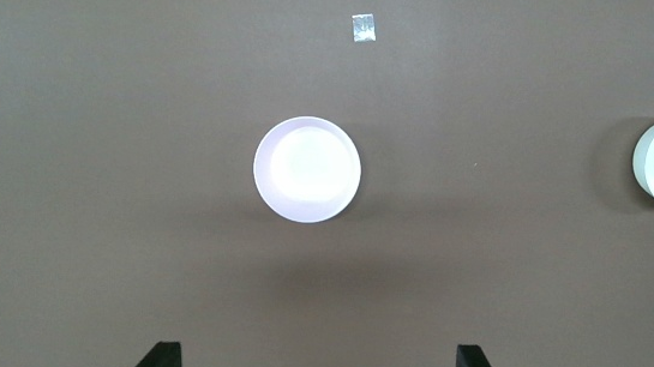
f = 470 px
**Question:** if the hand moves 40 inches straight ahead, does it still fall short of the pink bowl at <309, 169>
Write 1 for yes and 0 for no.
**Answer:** 0

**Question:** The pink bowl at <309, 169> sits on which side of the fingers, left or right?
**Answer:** My answer: left.

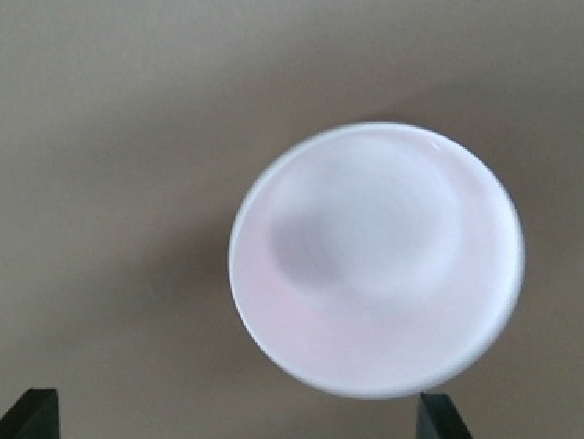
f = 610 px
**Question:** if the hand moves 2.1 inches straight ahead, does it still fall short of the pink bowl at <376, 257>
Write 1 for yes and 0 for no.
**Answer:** 1

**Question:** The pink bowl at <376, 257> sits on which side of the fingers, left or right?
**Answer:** My answer: right.

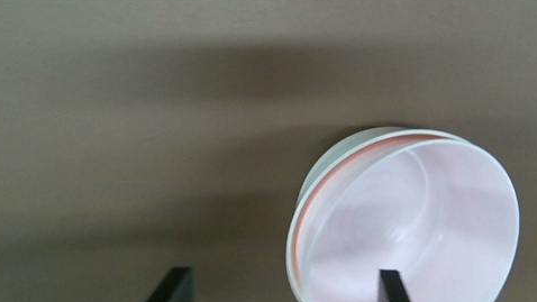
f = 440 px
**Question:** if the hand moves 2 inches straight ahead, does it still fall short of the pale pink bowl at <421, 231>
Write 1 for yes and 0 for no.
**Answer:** 1

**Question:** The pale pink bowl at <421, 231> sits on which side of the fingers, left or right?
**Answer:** My answer: right.

